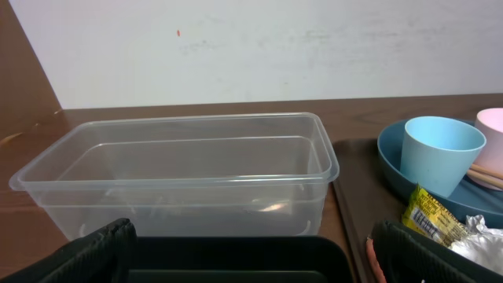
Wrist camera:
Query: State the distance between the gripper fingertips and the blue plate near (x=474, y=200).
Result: 0.342 m from the fingertips.
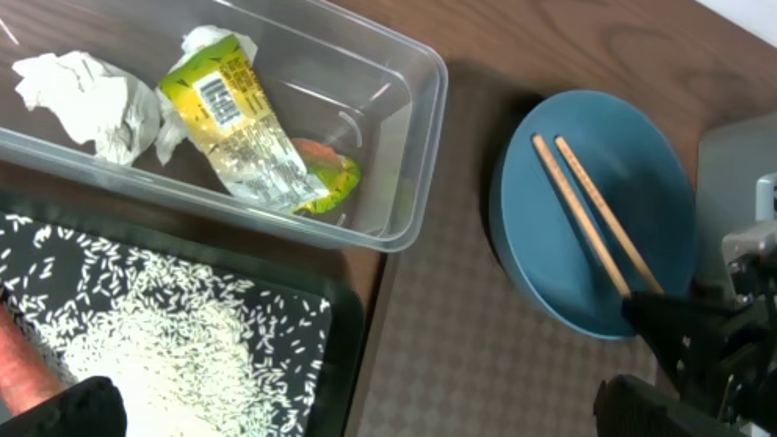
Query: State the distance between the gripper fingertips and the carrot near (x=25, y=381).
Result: 0.268 m from the fingertips.
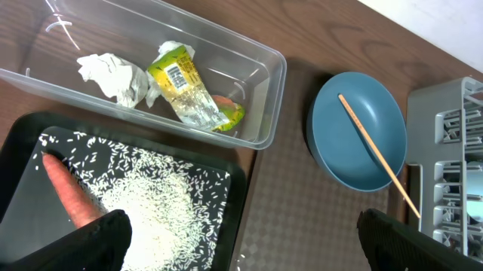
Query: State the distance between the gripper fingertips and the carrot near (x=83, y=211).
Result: 0.267 m from the fingertips.
